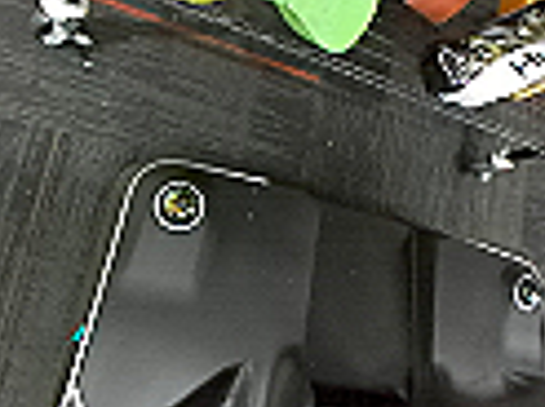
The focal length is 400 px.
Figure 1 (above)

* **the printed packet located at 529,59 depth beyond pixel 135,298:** 148 mm.
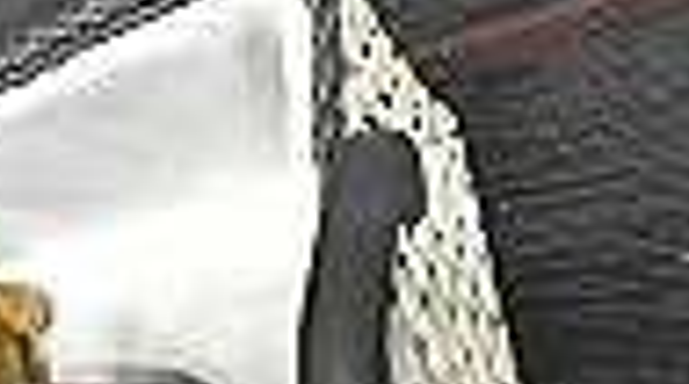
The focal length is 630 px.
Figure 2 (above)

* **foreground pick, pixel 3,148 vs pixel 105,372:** Pixel 3,148.
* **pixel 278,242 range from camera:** 344 mm.
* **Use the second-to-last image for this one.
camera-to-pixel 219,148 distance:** 745 mm.
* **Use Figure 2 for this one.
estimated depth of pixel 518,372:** 298 mm.
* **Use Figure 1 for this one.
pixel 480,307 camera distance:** 559 mm.
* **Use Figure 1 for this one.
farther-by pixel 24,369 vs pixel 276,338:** 156 mm.
